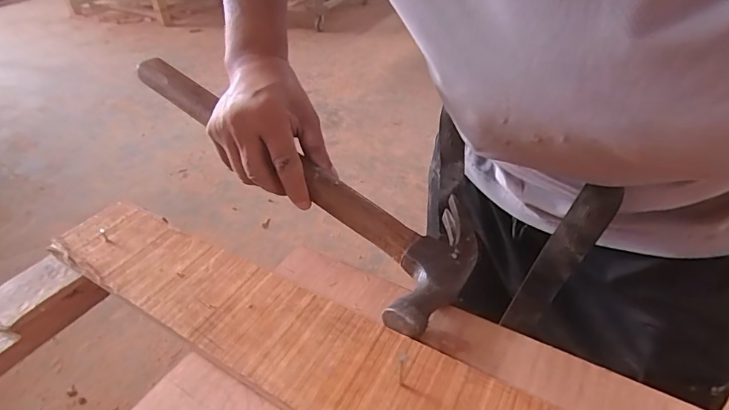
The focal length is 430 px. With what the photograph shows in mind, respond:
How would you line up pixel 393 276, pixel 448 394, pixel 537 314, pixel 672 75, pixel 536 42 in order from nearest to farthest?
1. pixel 672 75
2. pixel 536 42
3. pixel 448 394
4. pixel 537 314
5. pixel 393 276

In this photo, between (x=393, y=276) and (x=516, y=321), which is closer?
(x=516, y=321)

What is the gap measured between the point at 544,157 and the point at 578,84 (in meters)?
0.10

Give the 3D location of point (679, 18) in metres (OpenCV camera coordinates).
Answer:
(0.124, -0.074, 0.179)

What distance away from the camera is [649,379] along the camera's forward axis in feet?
1.65

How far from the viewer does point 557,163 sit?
1.093 ft

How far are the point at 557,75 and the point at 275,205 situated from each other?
172.9 centimetres

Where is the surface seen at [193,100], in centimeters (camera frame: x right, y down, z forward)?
(-18.1, -11.0, 44.0)

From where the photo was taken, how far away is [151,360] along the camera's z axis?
1.26 metres

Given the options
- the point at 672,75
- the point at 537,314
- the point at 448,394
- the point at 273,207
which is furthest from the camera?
the point at 273,207

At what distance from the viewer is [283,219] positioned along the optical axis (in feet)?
5.97

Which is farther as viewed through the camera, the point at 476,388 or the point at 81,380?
the point at 81,380

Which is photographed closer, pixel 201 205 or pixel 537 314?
pixel 537 314

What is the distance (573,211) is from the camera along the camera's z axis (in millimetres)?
382

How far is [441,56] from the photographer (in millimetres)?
297

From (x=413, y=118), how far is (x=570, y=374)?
2.23 m

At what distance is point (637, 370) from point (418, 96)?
89.91 inches

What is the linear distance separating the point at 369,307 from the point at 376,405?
85mm

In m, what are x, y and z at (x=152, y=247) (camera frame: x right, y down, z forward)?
(-0.190, 0.038, 0.374)

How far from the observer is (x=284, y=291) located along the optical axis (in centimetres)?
32.9

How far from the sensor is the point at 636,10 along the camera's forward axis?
0.606 feet

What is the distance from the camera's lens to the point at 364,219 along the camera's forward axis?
1.146 ft

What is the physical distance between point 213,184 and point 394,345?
1991 millimetres
